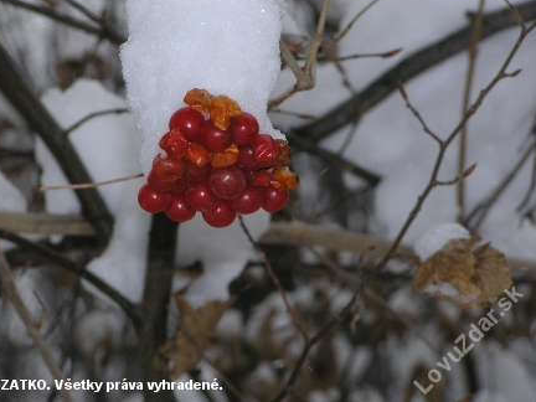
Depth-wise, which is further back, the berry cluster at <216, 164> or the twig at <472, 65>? the twig
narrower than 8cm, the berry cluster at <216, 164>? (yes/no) yes
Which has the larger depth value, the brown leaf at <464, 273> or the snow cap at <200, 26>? the brown leaf
